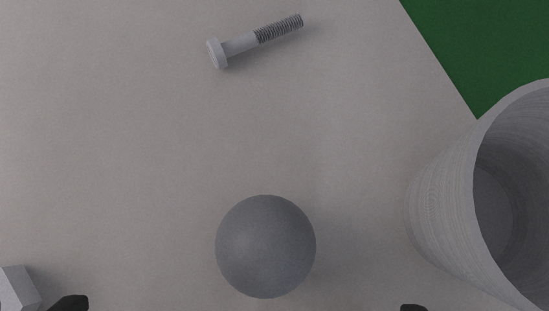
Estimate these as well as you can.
The off-center distance of point (151, 104) from the gripper centerline is 2.2 inches left.
In the wrist camera view, aligning the jaws with point (422, 61) takes a move of 3.3 inches right and 2.5 inches up.
The axial distance from the jaws to the ball is 1.9 inches.
Measured from the fingertips, the bolt is 5.4 inches away.
The lateral correction needed for point (195, 78) is to the left.
